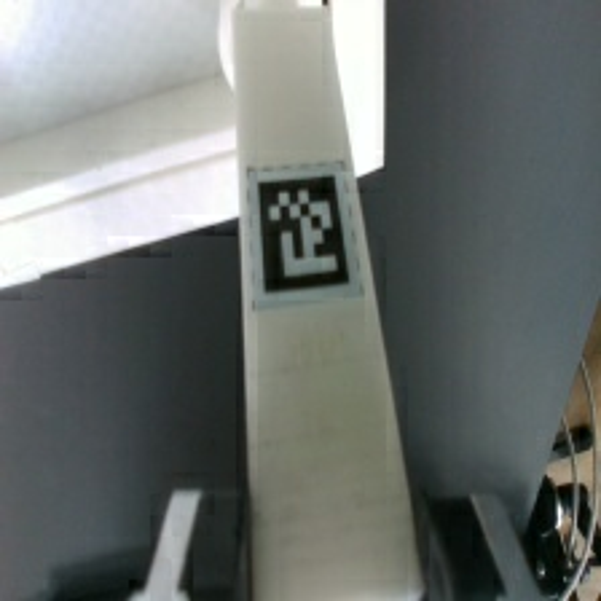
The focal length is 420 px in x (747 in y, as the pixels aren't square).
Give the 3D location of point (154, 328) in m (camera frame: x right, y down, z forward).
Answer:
(-0.099, 0.012, 0.279)

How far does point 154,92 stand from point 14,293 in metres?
0.125

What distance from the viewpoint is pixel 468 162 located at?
0.245 meters

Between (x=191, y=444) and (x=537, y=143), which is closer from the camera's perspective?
(x=537, y=143)

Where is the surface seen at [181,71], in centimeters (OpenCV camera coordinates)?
(-5.9, -6.0, 20.1)

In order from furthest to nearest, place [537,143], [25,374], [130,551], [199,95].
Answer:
1. [130,551]
2. [25,374]
3. [537,143]
4. [199,95]

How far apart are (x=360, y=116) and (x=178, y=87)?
0.288 ft

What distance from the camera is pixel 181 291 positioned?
0.266 meters

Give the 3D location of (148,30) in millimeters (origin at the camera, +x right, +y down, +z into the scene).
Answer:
(-70, -67, 192)

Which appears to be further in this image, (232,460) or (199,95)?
(232,460)

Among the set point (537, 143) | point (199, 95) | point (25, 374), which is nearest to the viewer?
point (199, 95)

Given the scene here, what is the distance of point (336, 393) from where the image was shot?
84 mm

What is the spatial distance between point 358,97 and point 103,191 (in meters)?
0.118

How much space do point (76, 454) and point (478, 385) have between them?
0.321m

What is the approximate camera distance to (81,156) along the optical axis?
0.194 m

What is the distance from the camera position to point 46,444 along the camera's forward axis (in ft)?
1.053

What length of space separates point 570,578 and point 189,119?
0.535 meters

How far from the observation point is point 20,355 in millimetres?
277

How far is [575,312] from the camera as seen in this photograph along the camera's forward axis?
1.038 feet

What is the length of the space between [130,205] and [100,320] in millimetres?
93

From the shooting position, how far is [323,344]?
0.087m

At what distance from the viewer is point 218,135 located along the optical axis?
7.35 inches

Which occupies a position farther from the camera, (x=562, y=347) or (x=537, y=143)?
(x=562, y=347)
